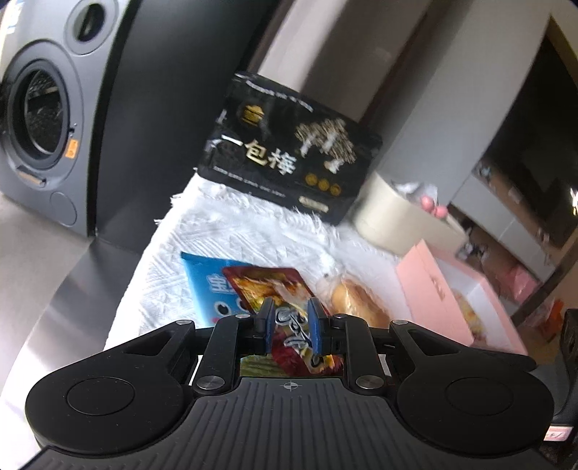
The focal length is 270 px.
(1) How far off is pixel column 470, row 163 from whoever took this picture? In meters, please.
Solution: 1.035 meters
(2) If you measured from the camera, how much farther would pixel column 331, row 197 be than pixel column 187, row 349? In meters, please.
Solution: 0.308 meters
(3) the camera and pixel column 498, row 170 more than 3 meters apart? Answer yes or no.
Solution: no
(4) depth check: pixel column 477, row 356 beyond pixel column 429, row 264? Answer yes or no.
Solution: no
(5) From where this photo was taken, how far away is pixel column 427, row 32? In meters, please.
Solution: 0.881 meters
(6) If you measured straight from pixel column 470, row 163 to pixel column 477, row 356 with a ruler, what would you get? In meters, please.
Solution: 1.318 meters
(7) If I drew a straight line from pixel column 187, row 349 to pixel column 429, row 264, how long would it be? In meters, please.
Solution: 0.340 meters
